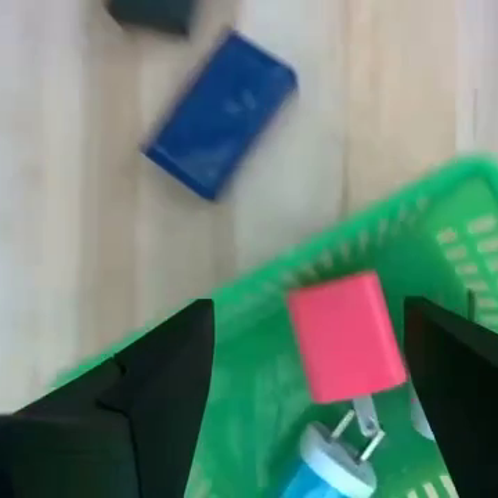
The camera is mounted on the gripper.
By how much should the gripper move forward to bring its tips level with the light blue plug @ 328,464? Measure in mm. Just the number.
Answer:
33
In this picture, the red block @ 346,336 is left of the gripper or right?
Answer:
right
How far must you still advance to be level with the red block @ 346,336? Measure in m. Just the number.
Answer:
0.040
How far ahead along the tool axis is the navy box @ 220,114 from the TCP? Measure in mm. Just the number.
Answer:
96
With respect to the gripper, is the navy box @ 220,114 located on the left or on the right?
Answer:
left
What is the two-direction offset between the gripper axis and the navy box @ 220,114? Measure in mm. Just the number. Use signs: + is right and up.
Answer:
[-34, 41]
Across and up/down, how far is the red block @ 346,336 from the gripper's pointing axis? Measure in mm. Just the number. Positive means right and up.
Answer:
[14, -30]
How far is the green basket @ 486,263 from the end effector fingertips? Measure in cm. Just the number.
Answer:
8.0
